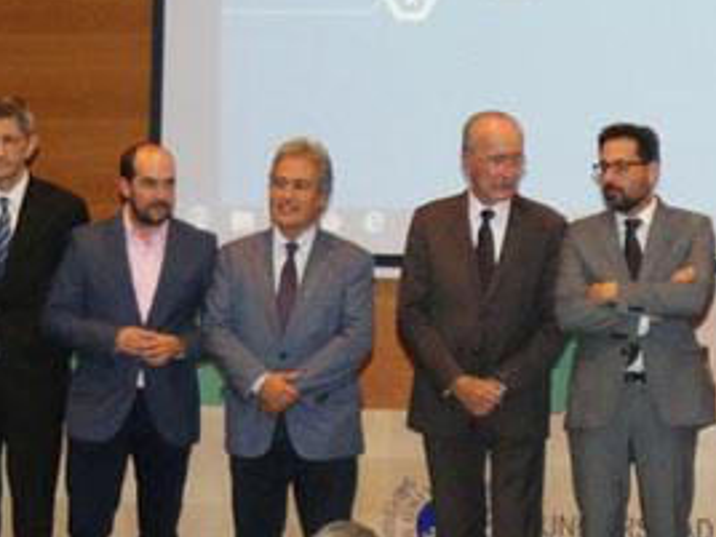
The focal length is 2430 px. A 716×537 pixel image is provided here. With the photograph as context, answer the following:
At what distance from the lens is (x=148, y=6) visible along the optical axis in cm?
866

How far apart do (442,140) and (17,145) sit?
5.50ft

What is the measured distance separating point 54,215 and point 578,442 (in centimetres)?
168

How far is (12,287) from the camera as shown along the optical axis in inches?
282

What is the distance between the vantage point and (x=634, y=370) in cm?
709

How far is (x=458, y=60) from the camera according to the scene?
27.3 feet

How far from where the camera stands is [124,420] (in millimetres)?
7115

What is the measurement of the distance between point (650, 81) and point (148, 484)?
2.27 metres

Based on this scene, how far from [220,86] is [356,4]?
55 cm

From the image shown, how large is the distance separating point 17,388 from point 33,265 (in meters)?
0.36

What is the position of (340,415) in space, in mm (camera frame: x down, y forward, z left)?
(428, 7085, 50)

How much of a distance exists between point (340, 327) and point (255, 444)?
1.40 ft

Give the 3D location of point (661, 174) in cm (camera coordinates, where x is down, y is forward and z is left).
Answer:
(-31, 817, -102)

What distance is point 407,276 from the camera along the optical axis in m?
7.23

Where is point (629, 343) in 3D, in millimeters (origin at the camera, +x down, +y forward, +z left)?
(218, 7092, -793)

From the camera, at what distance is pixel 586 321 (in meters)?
7.04

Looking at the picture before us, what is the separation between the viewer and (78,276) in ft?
23.4

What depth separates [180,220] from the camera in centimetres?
778
